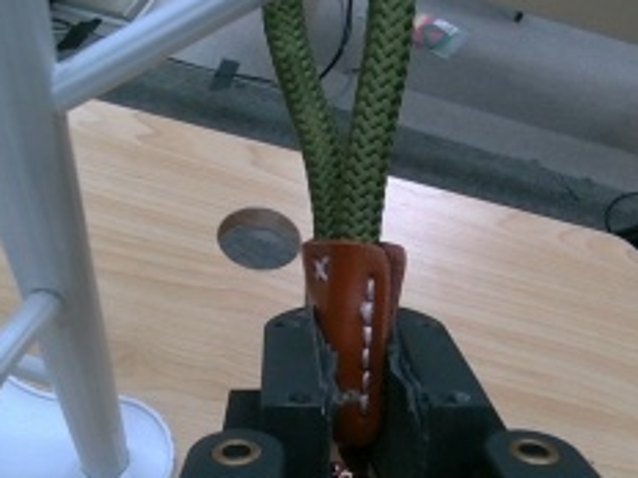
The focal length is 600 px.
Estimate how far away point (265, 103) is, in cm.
145.8
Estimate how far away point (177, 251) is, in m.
0.34
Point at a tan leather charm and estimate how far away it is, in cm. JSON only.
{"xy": [353, 267], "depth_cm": 9.0}
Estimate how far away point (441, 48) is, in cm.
173.3
